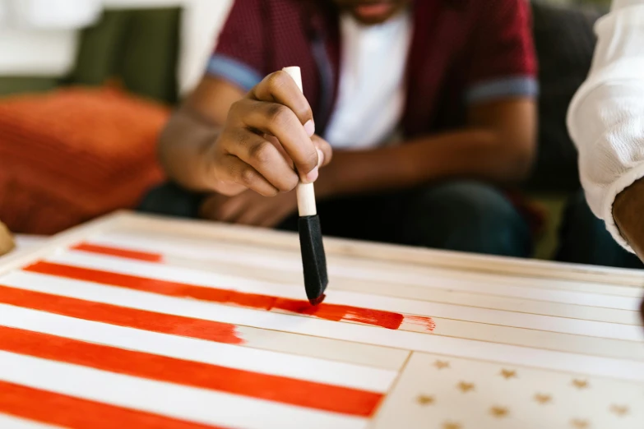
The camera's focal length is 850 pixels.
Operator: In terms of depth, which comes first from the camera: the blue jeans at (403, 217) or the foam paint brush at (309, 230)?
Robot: It's the foam paint brush.
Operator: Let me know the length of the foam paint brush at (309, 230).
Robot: 15.9cm, roughly.
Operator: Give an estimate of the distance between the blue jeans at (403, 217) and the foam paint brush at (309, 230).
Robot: Estimated: 24.8cm.
